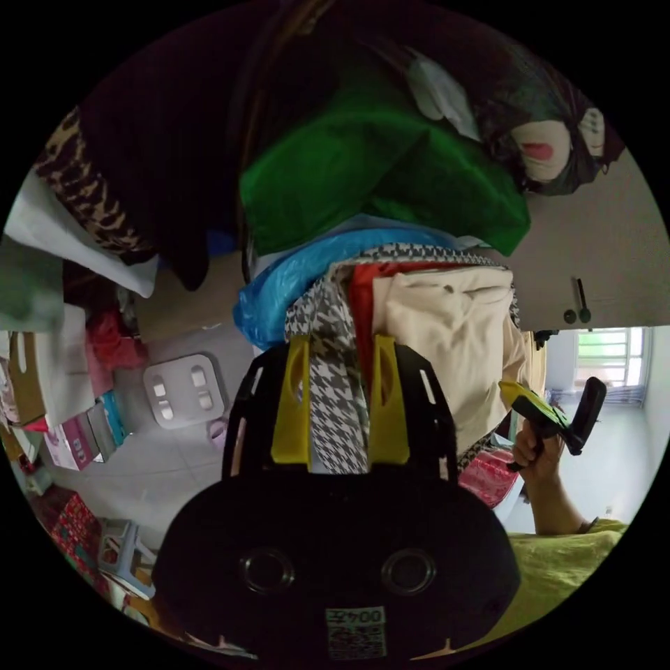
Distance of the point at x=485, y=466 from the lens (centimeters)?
102.3 cm

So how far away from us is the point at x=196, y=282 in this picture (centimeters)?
37.8 cm

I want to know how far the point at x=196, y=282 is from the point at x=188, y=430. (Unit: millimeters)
943 mm

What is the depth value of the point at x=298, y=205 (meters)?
0.177 m

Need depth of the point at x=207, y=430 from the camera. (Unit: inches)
35.3 in

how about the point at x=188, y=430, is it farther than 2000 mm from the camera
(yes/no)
no

